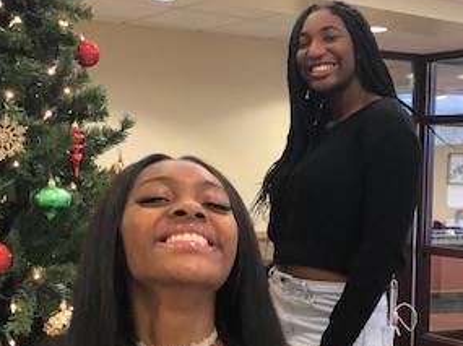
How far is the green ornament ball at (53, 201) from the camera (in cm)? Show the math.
Opposite edges: (43, 213), (68, 190)
Actual size: about 6.9 cm
Apparent size = sqrt((68 - 43)^2 + (213 - 190)^2) = 34 px
Focal length: about 770 px
Distance = focal length * actual size / apparent size = 770 * 6.9 / 34 = 156.3 cm
